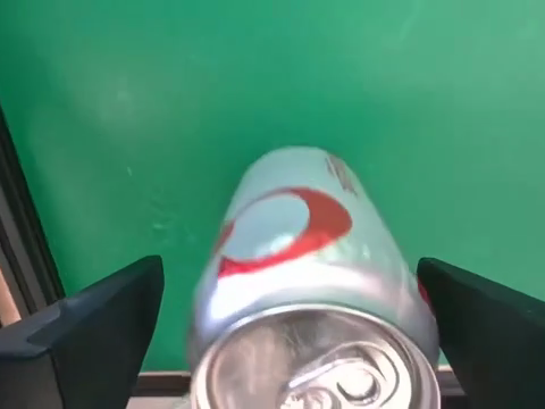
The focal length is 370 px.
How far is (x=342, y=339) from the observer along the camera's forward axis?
8.0 centimetres

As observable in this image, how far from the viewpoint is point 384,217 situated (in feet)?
0.646

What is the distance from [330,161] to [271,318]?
94mm

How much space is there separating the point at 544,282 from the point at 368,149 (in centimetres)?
12.4

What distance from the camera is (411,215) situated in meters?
0.195

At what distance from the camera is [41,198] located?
0.208 metres

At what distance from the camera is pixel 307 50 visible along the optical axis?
0.548 ft

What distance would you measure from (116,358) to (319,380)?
0.149ft

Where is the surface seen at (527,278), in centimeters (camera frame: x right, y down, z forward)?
(13.9, 4.1, 20.5)

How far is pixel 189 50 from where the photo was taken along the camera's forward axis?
172 mm

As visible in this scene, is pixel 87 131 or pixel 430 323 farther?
pixel 87 131

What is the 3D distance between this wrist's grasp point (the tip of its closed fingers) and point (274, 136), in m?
0.092

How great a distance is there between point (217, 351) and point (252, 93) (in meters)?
0.129

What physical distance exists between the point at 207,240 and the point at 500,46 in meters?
0.170

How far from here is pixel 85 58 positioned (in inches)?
7.00

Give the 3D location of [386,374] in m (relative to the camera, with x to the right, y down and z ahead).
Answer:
(0.026, 0.038, 0.083)

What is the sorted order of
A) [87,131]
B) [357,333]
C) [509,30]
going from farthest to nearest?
[87,131] → [509,30] → [357,333]

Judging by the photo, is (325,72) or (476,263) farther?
(476,263)

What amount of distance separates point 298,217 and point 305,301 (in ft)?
0.083

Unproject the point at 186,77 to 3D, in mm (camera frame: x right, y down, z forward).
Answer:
(-42, -61, 177)

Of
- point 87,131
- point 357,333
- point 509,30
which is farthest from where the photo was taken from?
point 87,131

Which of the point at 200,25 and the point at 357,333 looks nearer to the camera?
the point at 357,333

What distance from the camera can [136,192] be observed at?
203mm

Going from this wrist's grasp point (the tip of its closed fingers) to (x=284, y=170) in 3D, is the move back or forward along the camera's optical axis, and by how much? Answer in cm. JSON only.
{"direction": "forward", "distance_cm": 2.7}

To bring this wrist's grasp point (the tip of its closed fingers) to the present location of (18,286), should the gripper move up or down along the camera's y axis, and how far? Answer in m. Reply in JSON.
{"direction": "down", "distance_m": 0.028}

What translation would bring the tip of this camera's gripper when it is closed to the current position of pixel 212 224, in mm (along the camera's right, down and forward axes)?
(-39, -9, 97)

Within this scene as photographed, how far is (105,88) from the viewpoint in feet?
0.600
